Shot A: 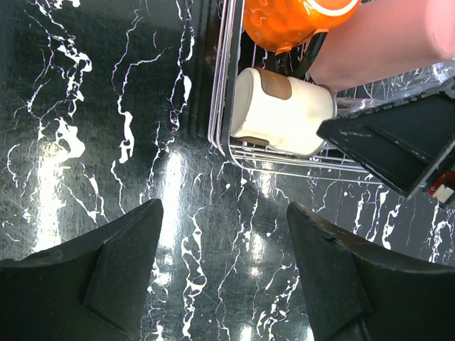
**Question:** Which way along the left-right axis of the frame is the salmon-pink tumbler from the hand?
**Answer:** Right

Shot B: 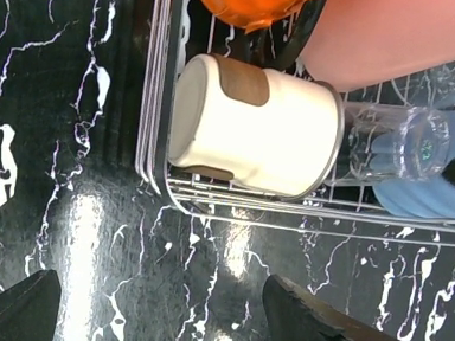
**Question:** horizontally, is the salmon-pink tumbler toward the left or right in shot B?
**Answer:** Right

